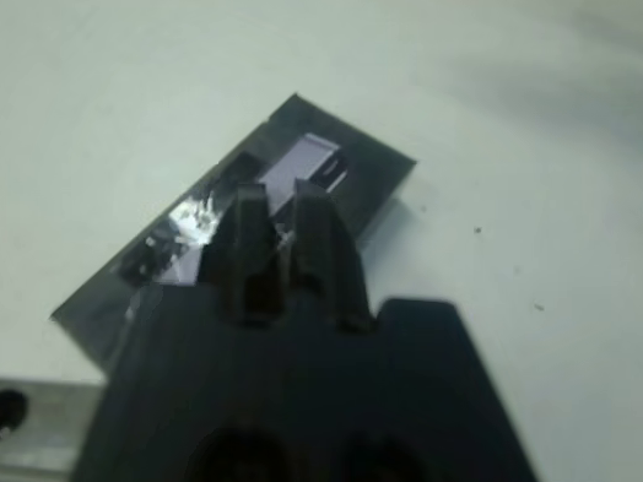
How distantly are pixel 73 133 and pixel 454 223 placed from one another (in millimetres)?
153

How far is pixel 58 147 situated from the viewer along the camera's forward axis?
13.3 cm

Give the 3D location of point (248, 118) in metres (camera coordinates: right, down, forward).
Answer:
(-0.030, -0.051, 0.146)

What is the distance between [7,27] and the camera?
0.520 ft

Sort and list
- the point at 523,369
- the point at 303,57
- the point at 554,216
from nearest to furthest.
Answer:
1. the point at 523,369
2. the point at 554,216
3. the point at 303,57

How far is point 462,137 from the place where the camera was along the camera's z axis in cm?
15.0

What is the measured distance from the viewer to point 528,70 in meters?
0.168

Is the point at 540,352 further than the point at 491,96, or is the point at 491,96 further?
the point at 491,96

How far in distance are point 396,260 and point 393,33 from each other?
0.115 metres

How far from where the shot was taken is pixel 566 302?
0.413 feet

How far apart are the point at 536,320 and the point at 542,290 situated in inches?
0.43

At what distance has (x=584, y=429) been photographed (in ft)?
0.365

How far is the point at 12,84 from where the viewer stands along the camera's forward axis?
144 mm

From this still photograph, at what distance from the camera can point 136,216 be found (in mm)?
124

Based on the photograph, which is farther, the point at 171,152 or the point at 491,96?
the point at 491,96

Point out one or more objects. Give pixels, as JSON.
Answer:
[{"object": "lid", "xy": [315, 125]}]

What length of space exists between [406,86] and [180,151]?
100 mm

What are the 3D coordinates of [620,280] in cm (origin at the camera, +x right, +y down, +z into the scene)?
(9.8, 1.3, 13.1)
